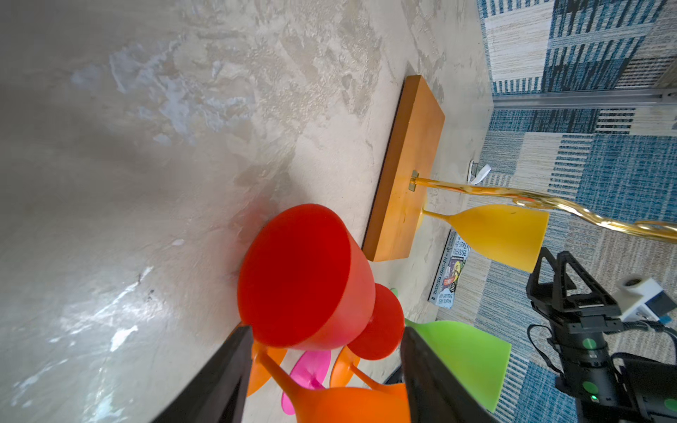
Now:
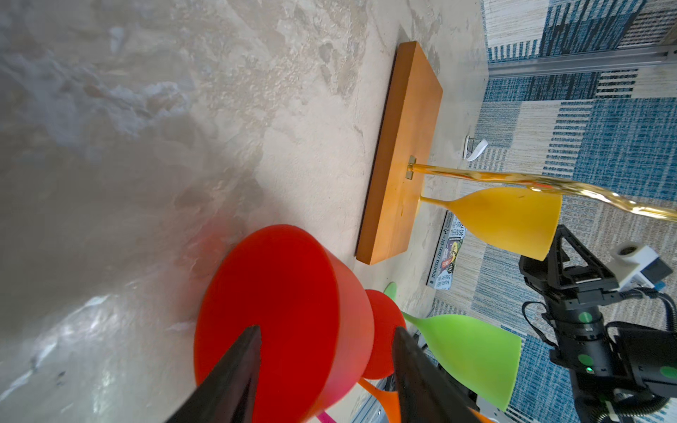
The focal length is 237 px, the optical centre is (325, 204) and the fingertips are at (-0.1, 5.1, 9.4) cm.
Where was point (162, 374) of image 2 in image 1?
[208, 313]
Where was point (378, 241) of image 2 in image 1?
[381, 242]
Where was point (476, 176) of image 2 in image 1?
[468, 189]
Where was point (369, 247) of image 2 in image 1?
[373, 246]
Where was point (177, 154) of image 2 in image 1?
[239, 147]
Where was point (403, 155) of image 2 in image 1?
[407, 169]
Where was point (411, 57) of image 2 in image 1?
[416, 88]
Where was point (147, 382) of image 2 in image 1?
[198, 317]
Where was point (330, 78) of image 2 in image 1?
[349, 100]
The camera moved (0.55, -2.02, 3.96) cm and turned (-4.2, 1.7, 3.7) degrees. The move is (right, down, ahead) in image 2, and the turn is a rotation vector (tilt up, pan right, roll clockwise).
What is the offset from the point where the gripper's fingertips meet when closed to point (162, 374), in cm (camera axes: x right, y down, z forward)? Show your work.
Match in image 1: (208, 313)
Lens distortion: small
Corrected for the turn = (208, 313) rotated by (4.2, -1.7, -3.7) degrees = (210, 301)
Parallax in y = 301 - 374 = -73 px
Pixels from centre = 301 - 204 = 97 px
Depth = (focal length * move down - pixels from centre * move ahead) / parallax = (237 * (-2.02) - 97 * 3.96) / (-73) = (-478.74 - 384.12) / (-73) = -862.86 / (-73) = 11.8 cm
Right of the camera ~ -8.1 cm
Down from the camera ~ 7.9 cm
Offset = (right, down, depth) - fingertips = (-8.1, 7.9, 11.8) - (-0.1, 5.1, 9.4) = (-8.0, 2.8, 2.4) cm
Between the fingers? no
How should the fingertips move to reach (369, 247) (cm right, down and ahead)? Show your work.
Match in image 1: (373, 246)
Lens distortion: small
Corrected for the turn = (373, 246) rotated by (4.2, -1.7, -3.7) degrees = (367, 225)
Parallax in y = 225 - 247 = -22 px
Pixels from centre = 225 - 204 = 21 px
Depth = (focal length * move down - pixels from centre * move ahead) / parallax = (237 * (-2.02) - 21 * 3.96) / (-22) = (-478.74 - 83.16) / (-22) = -561.9 / (-22) = 25.5 cm
Right of the camera ~ 4.7 cm
Down from the camera ~ 4.3 cm
Offset = (right, down, depth) - fingertips = (4.7, 4.3, 25.5) - (-0.1, 5.1, 9.4) = (4.8, -0.8, 16.1) cm
Between the fingers? no
